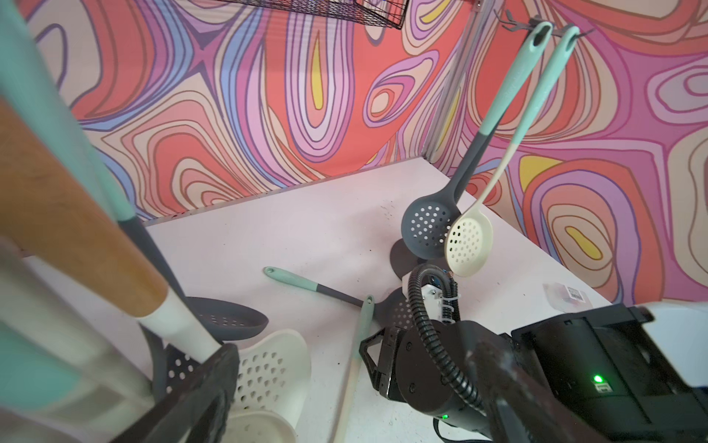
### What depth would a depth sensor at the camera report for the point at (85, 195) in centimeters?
7.9 centimetres

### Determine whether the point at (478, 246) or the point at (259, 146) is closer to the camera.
The point at (478, 246)

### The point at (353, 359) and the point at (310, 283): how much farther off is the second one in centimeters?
7.2 centimetres

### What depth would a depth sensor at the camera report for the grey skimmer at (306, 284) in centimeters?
45.6 centimetres

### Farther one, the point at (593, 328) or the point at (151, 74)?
The point at (151, 74)

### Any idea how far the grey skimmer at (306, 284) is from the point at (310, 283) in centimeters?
0.8 centimetres

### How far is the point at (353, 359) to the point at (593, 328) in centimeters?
30.1 centimetres

